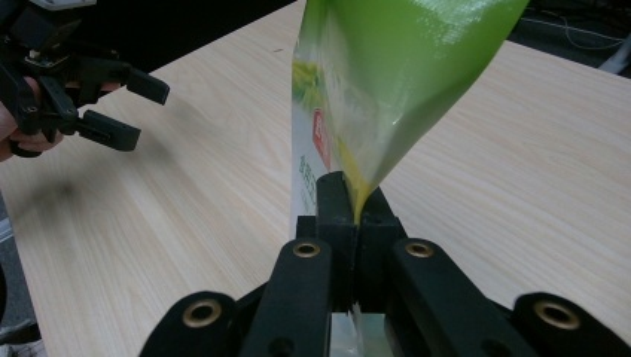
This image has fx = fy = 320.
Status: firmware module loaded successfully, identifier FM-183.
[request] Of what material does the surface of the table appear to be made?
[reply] Wood or wood-effect laminate
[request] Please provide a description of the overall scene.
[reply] A black gripper in the foreground holds a shiny green package over a light wood-grain table. Another black gripper, with a hand partly visible beside it, appears at the upper left. Dark surroundings and a pale cable can be seen beyond the table.
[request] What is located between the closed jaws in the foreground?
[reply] A green plastic package
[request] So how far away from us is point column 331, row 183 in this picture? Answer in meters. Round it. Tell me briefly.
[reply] Close to 0.10 meters.
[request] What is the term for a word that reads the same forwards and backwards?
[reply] A palindrome
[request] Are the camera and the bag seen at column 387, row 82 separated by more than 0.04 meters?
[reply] Yes
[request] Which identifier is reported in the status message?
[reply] FM-183
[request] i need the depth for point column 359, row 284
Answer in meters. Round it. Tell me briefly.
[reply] I'd estimate 0.08 meters.
